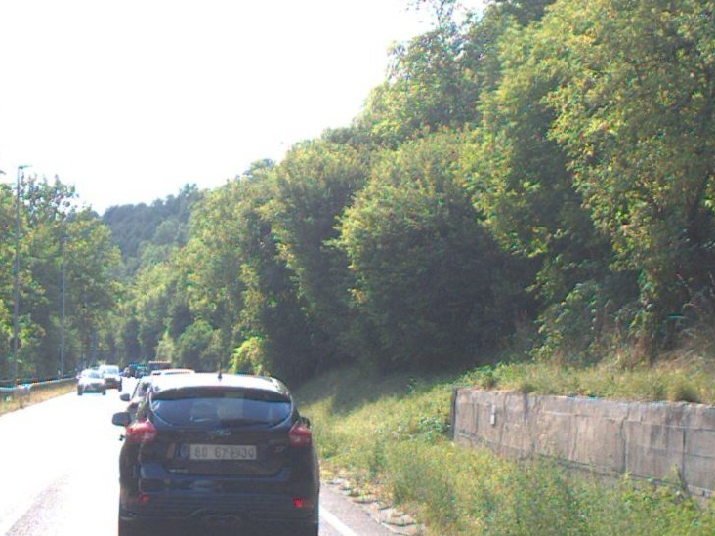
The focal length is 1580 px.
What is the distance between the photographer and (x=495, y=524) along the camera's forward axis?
13.6 m

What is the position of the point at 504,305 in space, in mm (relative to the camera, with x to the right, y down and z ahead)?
(3230, 805, 35409)

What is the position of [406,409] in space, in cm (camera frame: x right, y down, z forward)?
(100, 278, 3254)

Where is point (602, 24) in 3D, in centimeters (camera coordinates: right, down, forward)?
(332, -317, 2236)

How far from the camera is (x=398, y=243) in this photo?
38.9 m

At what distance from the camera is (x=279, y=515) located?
13037 millimetres

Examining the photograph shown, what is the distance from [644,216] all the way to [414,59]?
25071 millimetres

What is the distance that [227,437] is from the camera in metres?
13.1

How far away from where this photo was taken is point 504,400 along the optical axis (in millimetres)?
22771

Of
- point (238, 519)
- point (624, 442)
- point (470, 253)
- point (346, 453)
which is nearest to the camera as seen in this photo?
point (238, 519)

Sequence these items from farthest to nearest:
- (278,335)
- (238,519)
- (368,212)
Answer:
(278,335) → (368,212) → (238,519)

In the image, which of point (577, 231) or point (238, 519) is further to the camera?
point (577, 231)

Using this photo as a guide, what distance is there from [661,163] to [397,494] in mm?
5471

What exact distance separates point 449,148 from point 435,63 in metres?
9.29

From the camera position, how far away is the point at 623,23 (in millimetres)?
22175

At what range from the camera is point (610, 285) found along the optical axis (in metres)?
27.9

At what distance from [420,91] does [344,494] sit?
34.1 m

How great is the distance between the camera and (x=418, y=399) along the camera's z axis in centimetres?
3227

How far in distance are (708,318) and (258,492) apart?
9.90 m

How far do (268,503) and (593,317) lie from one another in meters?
13.3

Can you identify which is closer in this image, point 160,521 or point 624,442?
point 160,521

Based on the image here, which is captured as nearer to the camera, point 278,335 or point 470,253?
point 470,253

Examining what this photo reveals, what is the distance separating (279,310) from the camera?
56999 mm
